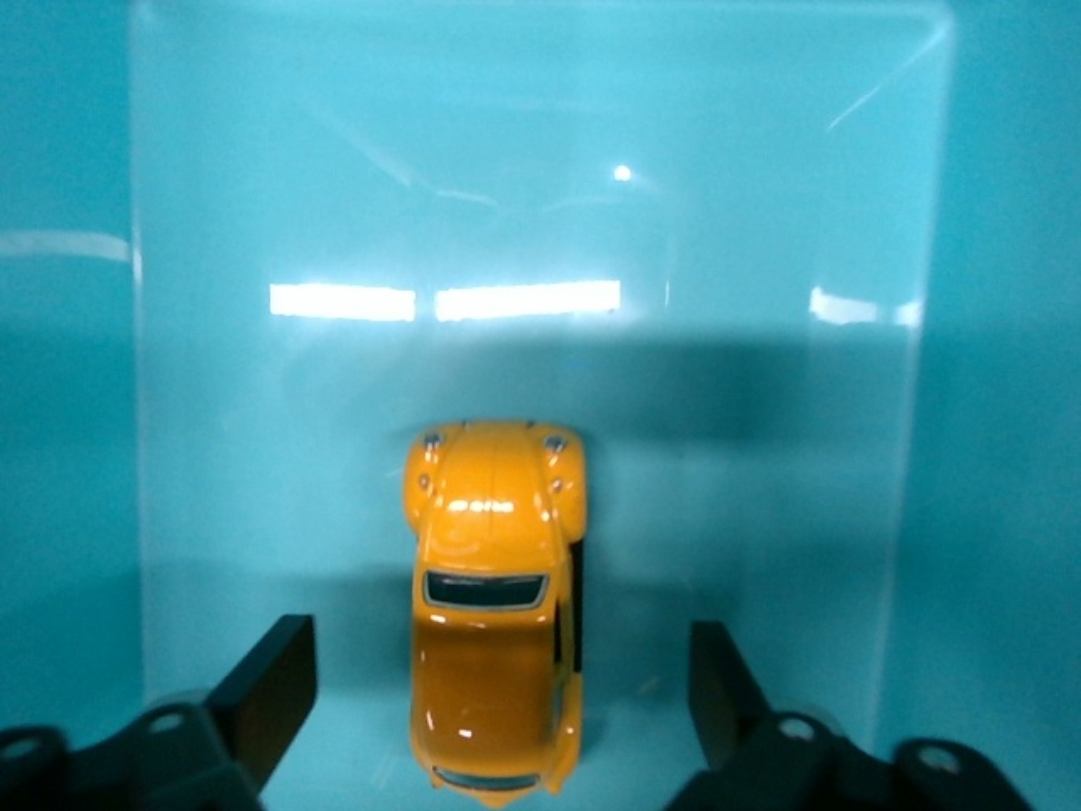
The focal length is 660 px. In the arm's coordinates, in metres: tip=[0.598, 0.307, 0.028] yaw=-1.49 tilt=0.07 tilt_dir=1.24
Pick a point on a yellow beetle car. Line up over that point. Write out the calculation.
Yellow beetle car: pixel (492, 609)
Where the gripper would land: (504, 660)
Offset right in the image ≈ -0.002 m
Offset up in the image ≈ 0.016 m
Image right, in the arm's axes = (cos(yaw), sin(yaw)) = (cos(-1.49), sin(-1.49)) = (0.081, -0.997)
Image up, in the arm's axes = (-sin(yaw), cos(yaw)) = (0.997, 0.081)
Move = offset right × image right + offset up × image up = -0.002 × (0.081, -0.997) + 0.016 × (0.997, 0.081) = (0.016, 0.003) m
Goal = tip + move = (0.598, 0.307) + (0.016, 0.003) = (0.614, 0.310) m
Distance to move = √(0.016² + 0.003²) = 0.016 m
Lined up to begin with (within 0.02 m)? 0.016 < 0.02, so yes
